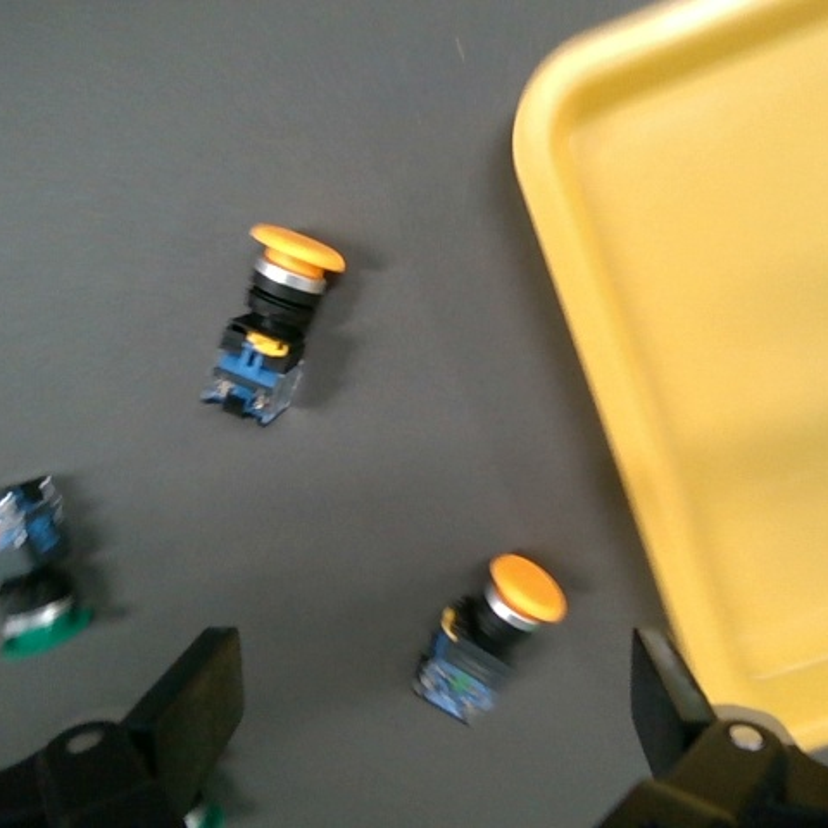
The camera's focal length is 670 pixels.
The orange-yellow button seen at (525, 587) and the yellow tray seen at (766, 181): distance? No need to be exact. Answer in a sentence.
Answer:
The distance from the orange-yellow button seen at (525, 587) to the yellow tray seen at (766, 181) is 0.21 meters.
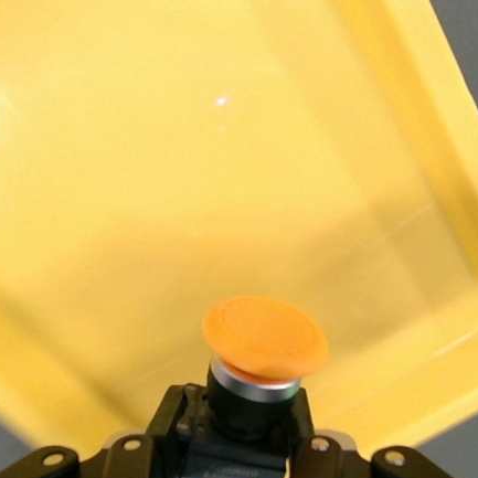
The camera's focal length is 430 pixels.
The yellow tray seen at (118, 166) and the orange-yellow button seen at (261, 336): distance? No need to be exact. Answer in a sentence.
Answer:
The distance from the yellow tray seen at (118, 166) to the orange-yellow button seen at (261, 336) is 0.12 meters.
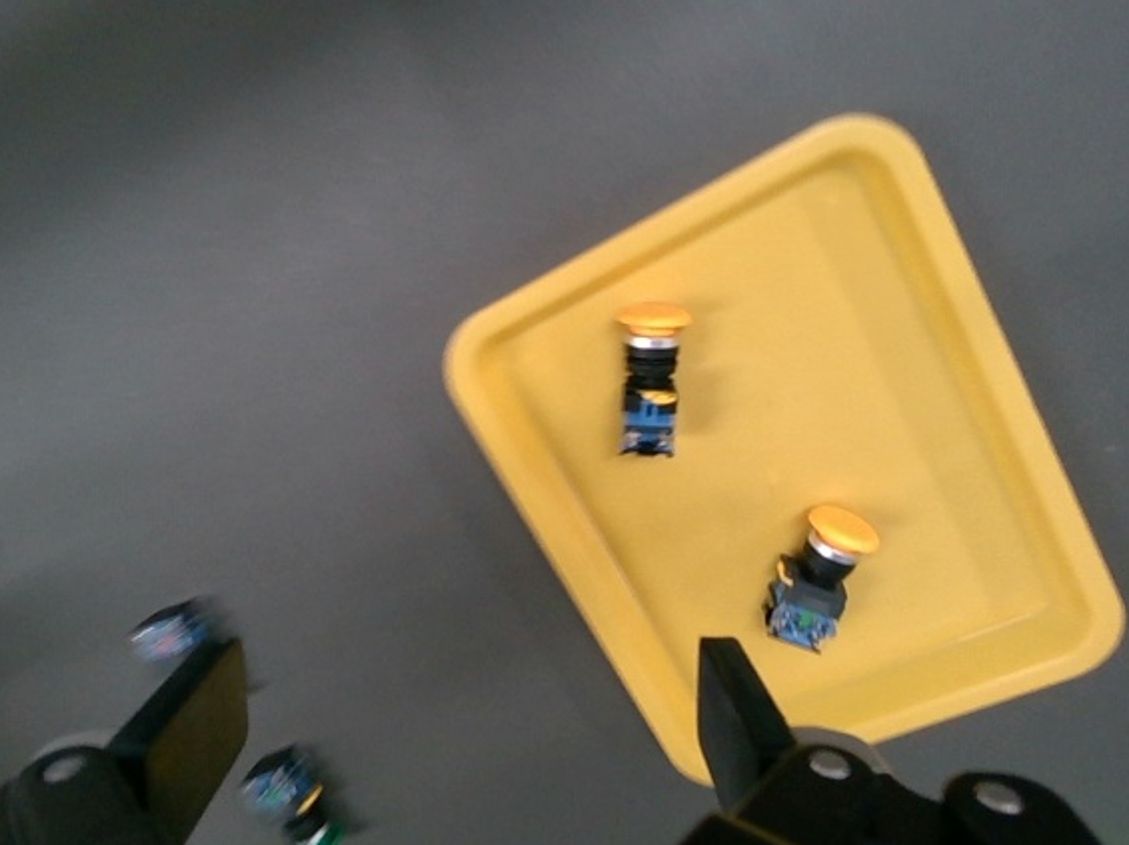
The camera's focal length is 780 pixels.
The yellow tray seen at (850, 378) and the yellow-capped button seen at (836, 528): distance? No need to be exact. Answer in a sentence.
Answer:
The distance from the yellow tray seen at (850, 378) to the yellow-capped button seen at (836, 528) is 0.08 meters.
